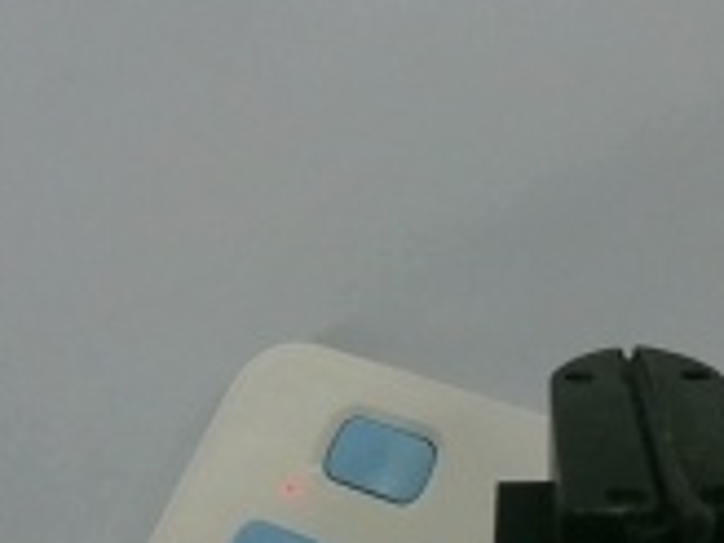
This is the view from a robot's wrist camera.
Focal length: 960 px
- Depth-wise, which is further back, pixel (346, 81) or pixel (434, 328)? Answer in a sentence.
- The more distant is pixel (346, 81).
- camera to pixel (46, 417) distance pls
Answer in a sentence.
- I'd estimate 0.224 meters.
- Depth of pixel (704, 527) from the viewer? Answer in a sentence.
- It's 0.074 meters away.
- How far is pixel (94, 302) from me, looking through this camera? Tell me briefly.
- Roughly 0.235 meters from the viewpoint.
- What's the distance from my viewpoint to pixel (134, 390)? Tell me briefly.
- Roughly 0.219 meters from the viewpoint.
